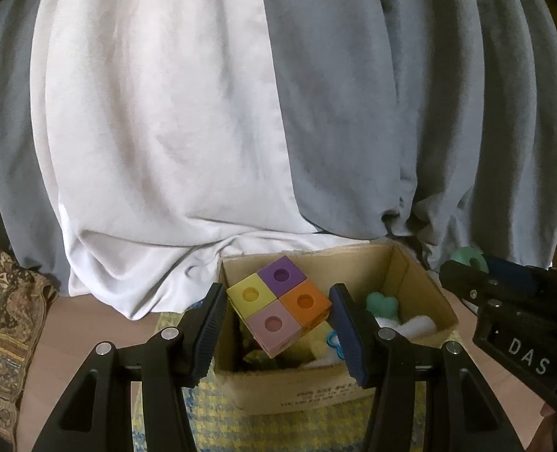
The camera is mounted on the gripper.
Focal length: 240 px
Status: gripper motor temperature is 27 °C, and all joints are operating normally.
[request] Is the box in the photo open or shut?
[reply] Open
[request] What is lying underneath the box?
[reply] A yellow and blue patterned cloth is lying underneath the box.
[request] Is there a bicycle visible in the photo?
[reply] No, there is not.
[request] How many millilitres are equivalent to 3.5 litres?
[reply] There are 3,500 millilitres in 3.5 litres.
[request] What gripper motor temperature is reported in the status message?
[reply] The reported gripper motor temperature is 27 °C.
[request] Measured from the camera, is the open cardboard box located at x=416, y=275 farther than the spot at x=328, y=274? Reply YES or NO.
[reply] NO
